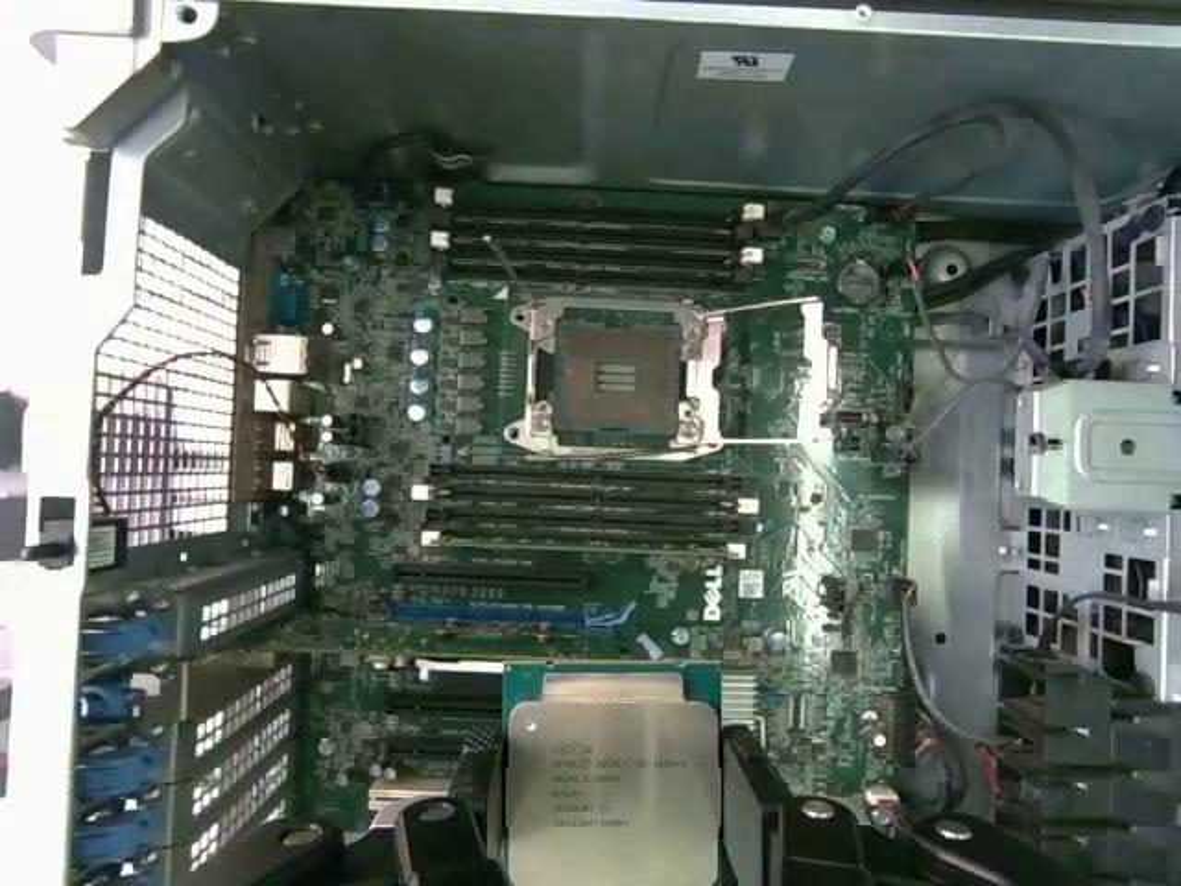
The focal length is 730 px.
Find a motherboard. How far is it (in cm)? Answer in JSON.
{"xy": [600, 419], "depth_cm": 34.4}
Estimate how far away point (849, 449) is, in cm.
34.8
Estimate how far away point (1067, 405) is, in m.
0.268
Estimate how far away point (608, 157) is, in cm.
31.9
